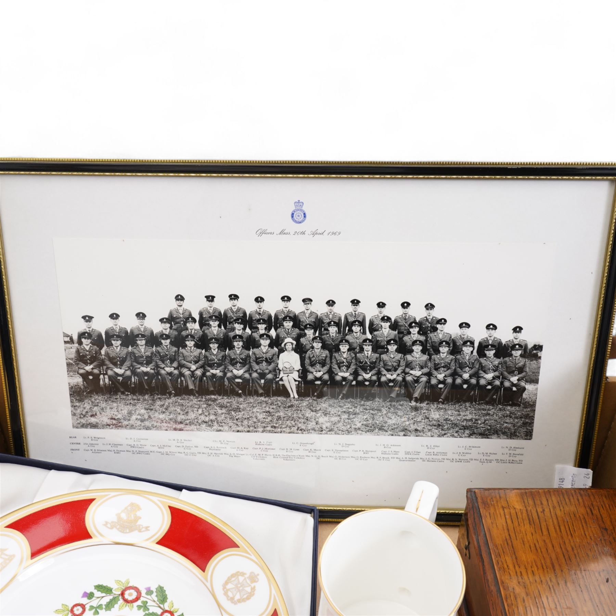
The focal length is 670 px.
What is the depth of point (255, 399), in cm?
52.3
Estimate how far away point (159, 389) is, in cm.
52.4
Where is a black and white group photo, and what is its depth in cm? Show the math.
Pixel: (304, 358)
Endpoints: (67, 351), (540, 362)
Size in the image = sqrt((540 - 67)^2 + (362 - 351)^2) = 473 px
Physical size ≈ 36.0 cm
Distance from the camera = focal length * physical size / size in the image = 670 * 36.0 / 473 = 51.0 cm
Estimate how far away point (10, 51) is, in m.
0.478
